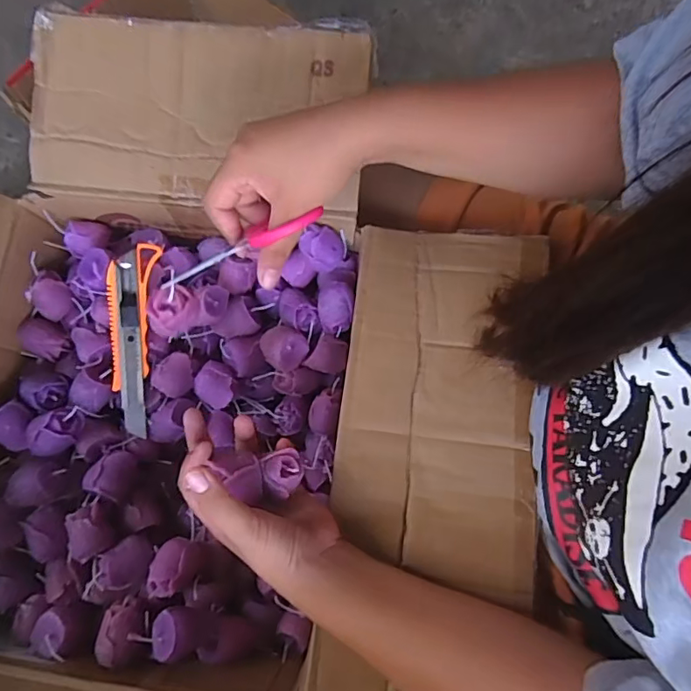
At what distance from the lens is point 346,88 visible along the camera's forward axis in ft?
1.445

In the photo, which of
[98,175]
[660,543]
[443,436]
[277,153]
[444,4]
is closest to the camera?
[660,543]

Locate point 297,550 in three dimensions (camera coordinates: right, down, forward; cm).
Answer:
(-3.2, 13.6, 34.5)

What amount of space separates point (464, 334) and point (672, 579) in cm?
24.0

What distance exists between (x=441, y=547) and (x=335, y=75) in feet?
1.283

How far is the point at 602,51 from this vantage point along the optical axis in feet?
4.220

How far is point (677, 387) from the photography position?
0.250m

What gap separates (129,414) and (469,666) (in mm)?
342

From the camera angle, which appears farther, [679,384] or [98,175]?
[98,175]

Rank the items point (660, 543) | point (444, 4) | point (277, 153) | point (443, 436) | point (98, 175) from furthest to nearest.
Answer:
point (444, 4) > point (98, 175) > point (443, 436) > point (277, 153) > point (660, 543)

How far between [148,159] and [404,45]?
93.3 centimetres

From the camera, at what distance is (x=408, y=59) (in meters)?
1.184

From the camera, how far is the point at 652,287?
0.232 metres

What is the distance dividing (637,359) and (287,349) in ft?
0.918

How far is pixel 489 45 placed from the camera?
119.2 cm

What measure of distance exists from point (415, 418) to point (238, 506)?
0.521 feet

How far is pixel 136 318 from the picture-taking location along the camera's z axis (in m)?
0.465

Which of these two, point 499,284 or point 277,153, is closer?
point 277,153

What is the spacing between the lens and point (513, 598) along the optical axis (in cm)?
37.1

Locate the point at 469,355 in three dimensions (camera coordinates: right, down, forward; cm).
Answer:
(10.1, 0.8, 42.4)

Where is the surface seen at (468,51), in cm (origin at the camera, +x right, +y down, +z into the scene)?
(28.0, -67.2, 119.1)

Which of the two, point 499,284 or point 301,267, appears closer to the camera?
point 499,284

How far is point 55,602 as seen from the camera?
0.429m
